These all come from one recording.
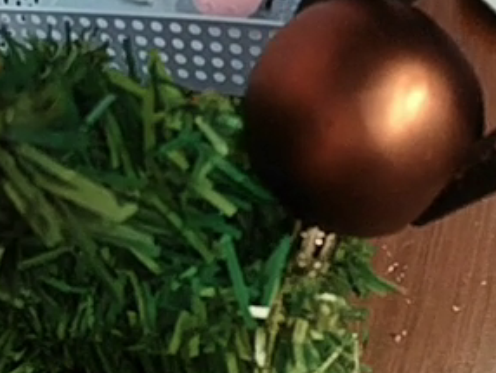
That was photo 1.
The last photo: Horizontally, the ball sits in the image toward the right.
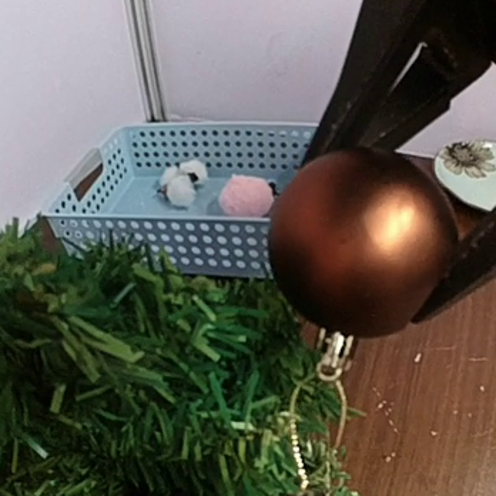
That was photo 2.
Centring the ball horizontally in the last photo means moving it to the left.
